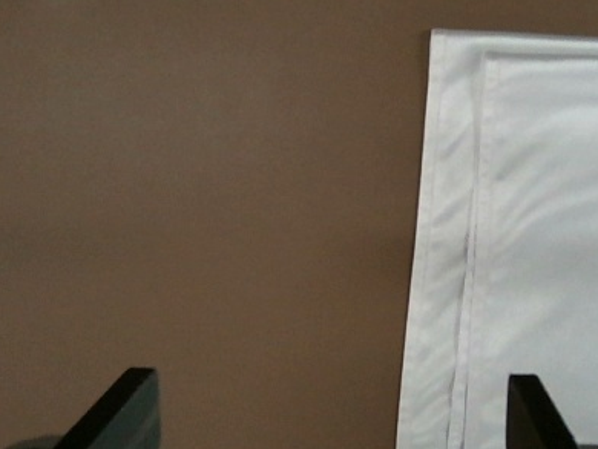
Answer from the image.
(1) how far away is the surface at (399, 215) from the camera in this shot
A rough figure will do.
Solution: 47 cm
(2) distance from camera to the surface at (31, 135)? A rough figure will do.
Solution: 49 cm
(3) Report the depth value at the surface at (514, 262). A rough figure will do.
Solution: 46 cm
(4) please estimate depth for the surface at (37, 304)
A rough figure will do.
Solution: 51 cm
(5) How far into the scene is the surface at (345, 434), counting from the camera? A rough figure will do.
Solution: 50 cm
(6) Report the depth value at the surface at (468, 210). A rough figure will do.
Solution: 46 cm
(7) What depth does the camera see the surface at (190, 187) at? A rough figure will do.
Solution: 48 cm
